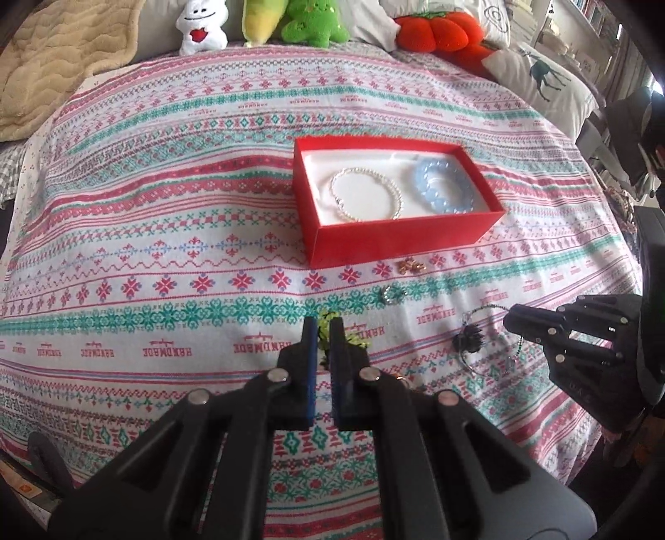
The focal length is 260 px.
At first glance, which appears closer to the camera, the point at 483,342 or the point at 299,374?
the point at 299,374

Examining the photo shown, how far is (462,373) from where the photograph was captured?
0.168 m

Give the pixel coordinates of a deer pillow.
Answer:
(545, 79)

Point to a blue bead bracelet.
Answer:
[442,187]

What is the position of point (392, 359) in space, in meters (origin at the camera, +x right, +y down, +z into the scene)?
(0.052, 0.071, 0.174)

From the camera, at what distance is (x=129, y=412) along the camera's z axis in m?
0.118

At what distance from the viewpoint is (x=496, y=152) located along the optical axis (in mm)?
338

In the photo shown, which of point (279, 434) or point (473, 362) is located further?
point (473, 362)

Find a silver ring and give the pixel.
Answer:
(393, 295)

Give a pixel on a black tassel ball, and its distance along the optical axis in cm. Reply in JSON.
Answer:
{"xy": [469, 339], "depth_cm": 18.0}

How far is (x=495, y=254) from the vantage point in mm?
233

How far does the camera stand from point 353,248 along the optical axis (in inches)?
7.24

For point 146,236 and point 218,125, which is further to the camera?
point 218,125

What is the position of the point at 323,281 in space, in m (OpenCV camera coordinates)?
(0.002, 0.015, 0.197)

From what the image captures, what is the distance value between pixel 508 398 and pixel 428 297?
12.3cm

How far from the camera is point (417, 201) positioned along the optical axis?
8.00 inches

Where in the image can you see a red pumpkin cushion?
[440,27]

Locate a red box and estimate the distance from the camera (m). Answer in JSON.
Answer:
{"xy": [398, 239], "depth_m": 0.187}

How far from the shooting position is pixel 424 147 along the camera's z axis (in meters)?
0.222

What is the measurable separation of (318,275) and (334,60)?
370 mm

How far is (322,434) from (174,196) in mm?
223

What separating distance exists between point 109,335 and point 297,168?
0.657ft

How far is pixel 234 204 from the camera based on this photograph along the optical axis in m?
0.204
